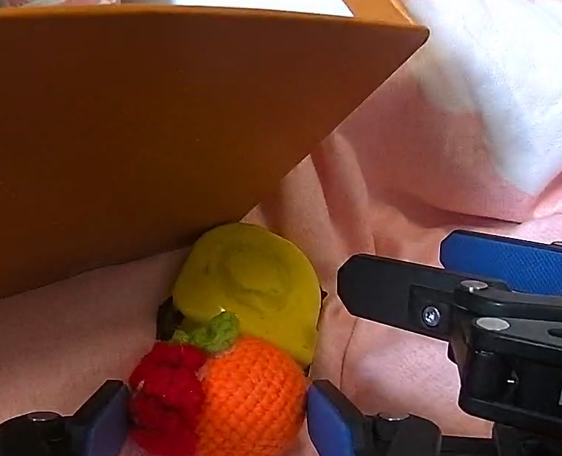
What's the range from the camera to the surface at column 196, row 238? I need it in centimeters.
20.4

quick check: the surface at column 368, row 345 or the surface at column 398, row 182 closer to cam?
surface at column 368, row 345

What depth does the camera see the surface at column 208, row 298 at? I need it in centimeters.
18.0

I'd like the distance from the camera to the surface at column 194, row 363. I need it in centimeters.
14.8

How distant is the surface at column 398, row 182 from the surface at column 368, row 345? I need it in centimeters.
7.7

